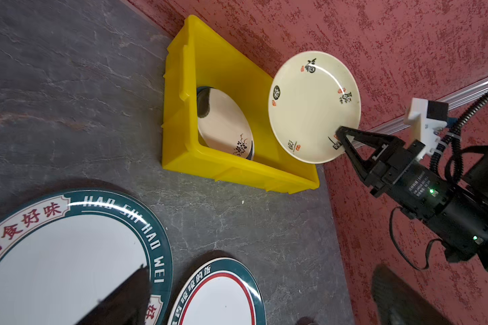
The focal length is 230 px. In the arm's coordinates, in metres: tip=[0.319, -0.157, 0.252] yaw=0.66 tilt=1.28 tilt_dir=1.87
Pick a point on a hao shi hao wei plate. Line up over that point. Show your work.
Hao shi hao wei plate: pixel (218, 317)
Spot straight below the gripper: (72, 308)
Offset right in the image ≈ 0.185 m
Offset up in the image ≈ -0.001 m
Image right, in the arm's axes = (cos(yaw), sin(yaw)) = (cos(0.66), sin(0.66)) = (0.790, 0.613)
Image up, in the arm's axes = (-sin(yaw), cos(yaw)) = (-0.613, 0.790)
Move = offset right · image right + offset up · image up = 0.185 · (0.790, 0.613) + (-0.001) · (-0.613, 0.790) = (0.147, 0.113) m
Goal = tip + move = (0.319, -0.157) + (0.147, 0.113) = (0.466, -0.044) m
Distance to move = √(0.147² + 0.113²) = 0.185 m
Lined up before moving (within 0.02 m)? 0.185 ≥ 0.02, so no
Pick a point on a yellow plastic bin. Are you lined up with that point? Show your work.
Yellow plastic bin: pixel (204, 61)
Spot straight below the gripper: (72, 308)
Offset right in the image ≈ 0.047 m
Offset up in the image ≈ 0.394 m
Image right, in the arm's axes = (cos(yaw), sin(yaw)) = (cos(0.66), sin(0.66)) = (0.790, 0.613)
Image up, in the arm's axes = (-sin(yaw), cos(yaw)) = (-0.613, 0.790)
Move = offset right · image right + offset up · image up = 0.047 · (0.790, 0.613) + 0.394 · (-0.613, 0.790) = (-0.204, 0.340) m
Goal = tip + move = (0.319, -0.157) + (-0.204, 0.340) = (0.115, 0.183) m
Distance to move = √((-0.204)² + 0.340²) = 0.397 m
Lined up (within 0.02 m)? 0.397 ≥ 0.02, so no
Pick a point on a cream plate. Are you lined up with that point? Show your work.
Cream plate: pixel (314, 97)
Spot straight below the gripper: (72, 308)
Offset right in the image ≈ 0.148 m
Offset up in the image ≈ 0.251 m
Image right, in the arm's axes = (cos(yaw), sin(yaw)) = (cos(0.66), sin(0.66)) = (0.790, 0.613)
Image up, in the arm's axes = (-sin(yaw), cos(yaw)) = (-0.613, 0.790)
Move = offset right · image right + offset up · image up = 0.148 · (0.790, 0.613) + 0.251 · (-0.613, 0.790) = (-0.037, 0.289) m
Goal = tip + move = (0.319, -0.157) + (-0.037, 0.289) = (0.282, 0.132) m
Distance to move = √((-0.037)² + 0.289²) = 0.291 m
Lined up (within 0.02 m)? 0.291 ≥ 0.02, so no
